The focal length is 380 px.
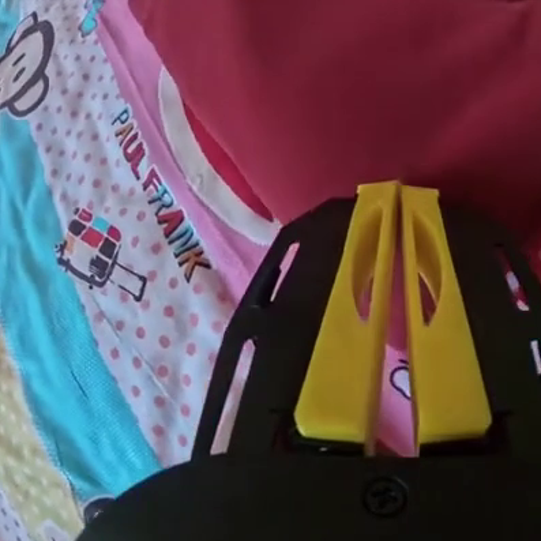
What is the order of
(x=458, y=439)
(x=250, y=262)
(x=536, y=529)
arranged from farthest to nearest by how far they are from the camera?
(x=250, y=262), (x=458, y=439), (x=536, y=529)

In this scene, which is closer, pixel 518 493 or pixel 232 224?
pixel 518 493

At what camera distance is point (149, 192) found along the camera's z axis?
29.1cm

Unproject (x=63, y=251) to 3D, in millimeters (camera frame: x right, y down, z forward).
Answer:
(-174, -9, 310)

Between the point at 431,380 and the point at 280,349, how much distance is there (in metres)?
0.031

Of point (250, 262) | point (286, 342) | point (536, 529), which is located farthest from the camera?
point (250, 262)

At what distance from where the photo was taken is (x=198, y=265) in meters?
0.266

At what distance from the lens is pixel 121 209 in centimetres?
29.7

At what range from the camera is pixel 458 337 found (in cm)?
7.2

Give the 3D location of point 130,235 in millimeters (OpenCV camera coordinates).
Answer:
(-106, -23, 288)

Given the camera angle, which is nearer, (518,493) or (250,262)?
(518,493)

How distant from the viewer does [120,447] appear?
0.260 meters

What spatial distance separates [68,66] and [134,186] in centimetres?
17.8

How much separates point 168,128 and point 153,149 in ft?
0.064

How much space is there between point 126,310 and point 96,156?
13.7 cm

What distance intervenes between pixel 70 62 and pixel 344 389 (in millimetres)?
421

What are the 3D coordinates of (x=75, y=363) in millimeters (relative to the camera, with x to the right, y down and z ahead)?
(-150, 72, 282)

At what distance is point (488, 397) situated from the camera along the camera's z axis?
6.2 centimetres

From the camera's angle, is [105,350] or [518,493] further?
[105,350]

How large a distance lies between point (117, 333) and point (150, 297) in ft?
0.120

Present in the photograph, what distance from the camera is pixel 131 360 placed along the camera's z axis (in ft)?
0.874

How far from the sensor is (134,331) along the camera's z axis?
0.270 metres

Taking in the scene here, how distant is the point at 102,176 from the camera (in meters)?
0.311
